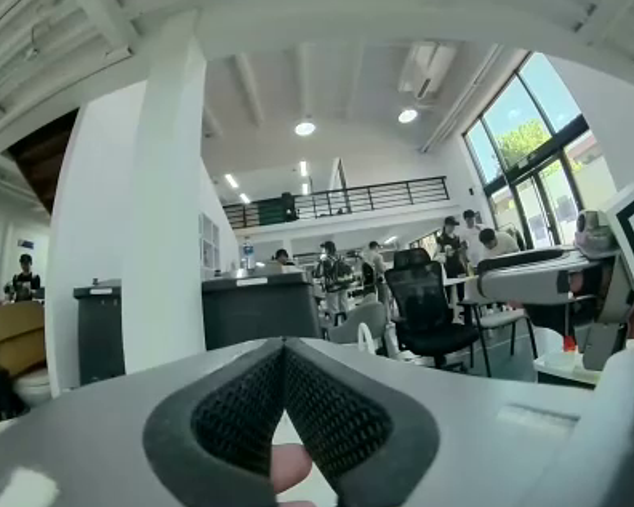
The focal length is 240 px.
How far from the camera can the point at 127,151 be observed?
1402 mm

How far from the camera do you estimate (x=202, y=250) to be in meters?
2.391

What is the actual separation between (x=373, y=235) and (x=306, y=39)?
606.3cm

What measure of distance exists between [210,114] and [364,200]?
491.2 centimetres

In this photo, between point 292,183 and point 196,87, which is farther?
point 292,183

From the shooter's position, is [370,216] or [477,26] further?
[370,216]

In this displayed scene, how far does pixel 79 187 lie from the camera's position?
3.458 feet

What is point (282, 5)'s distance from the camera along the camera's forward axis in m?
0.938

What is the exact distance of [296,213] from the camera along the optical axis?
6749 mm

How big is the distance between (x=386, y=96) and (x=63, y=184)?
7.021 meters

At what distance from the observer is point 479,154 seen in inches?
233.19

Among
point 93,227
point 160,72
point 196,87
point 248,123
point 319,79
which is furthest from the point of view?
point 248,123

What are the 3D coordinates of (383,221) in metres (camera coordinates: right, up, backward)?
(1.877, 0.873, -6.716)

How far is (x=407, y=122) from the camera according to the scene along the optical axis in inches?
258.91

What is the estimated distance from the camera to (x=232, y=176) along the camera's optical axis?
656.5 cm

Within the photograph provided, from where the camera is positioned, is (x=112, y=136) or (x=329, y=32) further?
(x=112, y=136)

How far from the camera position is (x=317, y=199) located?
687.0 cm

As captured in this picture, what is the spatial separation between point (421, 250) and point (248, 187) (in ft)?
18.682

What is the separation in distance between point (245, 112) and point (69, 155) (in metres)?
5.944

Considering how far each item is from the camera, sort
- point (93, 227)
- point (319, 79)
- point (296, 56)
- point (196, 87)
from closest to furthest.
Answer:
point (196, 87)
point (93, 227)
point (296, 56)
point (319, 79)

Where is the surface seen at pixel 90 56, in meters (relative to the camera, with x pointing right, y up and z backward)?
(-1.467, 1.261, -0.845)

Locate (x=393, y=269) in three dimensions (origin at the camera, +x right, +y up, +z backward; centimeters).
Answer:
(66.8, -14.7, -212.4)

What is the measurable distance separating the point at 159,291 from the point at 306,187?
6.446 metres
